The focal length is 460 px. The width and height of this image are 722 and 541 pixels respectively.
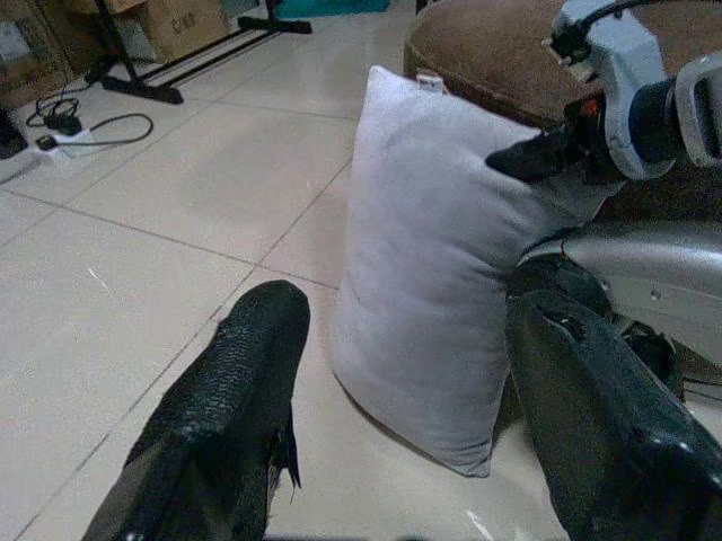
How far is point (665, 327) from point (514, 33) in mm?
313

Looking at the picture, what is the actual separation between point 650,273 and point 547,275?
73mm

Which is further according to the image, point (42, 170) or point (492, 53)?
point (42, 170)

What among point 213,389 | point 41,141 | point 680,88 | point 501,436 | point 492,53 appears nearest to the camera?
point 213,389

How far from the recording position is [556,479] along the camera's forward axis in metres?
0.078

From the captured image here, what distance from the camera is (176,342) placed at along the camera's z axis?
739 millimetres

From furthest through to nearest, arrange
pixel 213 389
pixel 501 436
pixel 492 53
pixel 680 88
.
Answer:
pixel 501 436 → pixel 492 53 → pixel 680 88 → pixel 213 389

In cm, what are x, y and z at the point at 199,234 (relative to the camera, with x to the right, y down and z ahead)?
(-33.2, -6.6, 92.4)

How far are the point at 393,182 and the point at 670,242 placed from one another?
0.784 feet

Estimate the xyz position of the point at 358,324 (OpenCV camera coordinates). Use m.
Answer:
(-0.009, 0.066, 0.545)

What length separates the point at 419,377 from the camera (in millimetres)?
514

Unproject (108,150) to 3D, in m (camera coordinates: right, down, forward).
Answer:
(-0.673, -0.308, 1.210)

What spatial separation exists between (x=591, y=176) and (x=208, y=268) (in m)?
0.695

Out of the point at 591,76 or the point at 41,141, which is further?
the point at 41,141

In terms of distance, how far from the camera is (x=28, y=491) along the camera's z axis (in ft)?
1.935

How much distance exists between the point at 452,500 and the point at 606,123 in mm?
447

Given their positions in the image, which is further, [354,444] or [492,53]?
[354,444]

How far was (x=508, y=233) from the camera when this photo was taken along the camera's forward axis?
0.396m

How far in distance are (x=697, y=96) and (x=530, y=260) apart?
169mm

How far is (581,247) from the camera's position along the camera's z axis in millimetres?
351

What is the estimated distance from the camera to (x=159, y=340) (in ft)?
2.442

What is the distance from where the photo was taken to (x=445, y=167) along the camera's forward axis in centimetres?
40.9

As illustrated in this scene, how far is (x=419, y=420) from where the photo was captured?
543 mm
